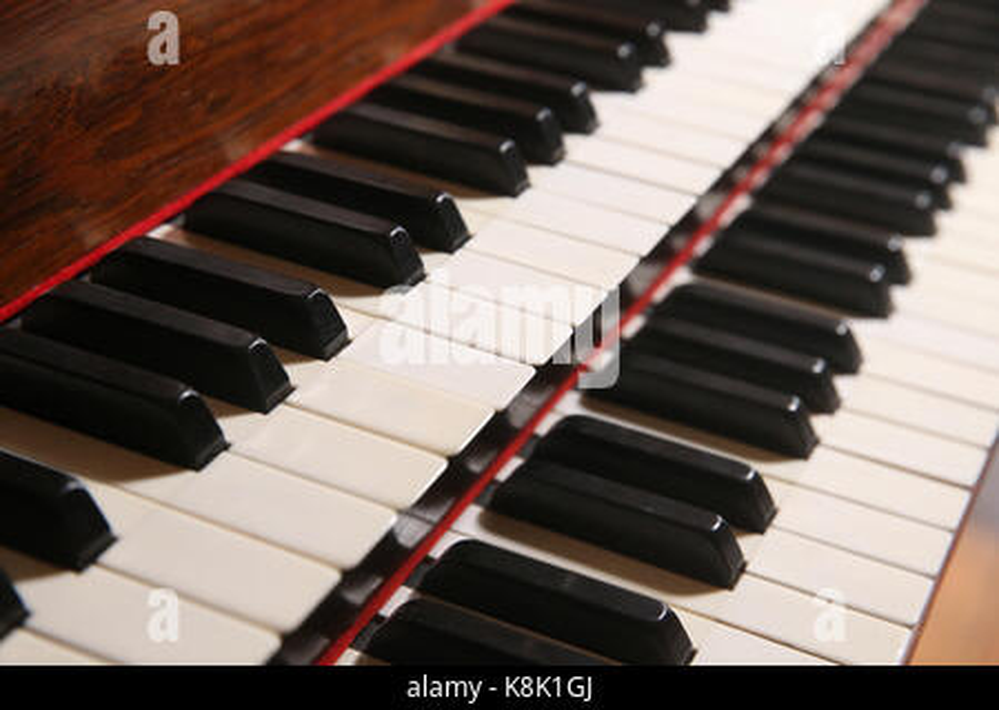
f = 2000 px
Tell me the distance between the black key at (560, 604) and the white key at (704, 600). 44 mm
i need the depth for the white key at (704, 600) 548 mm
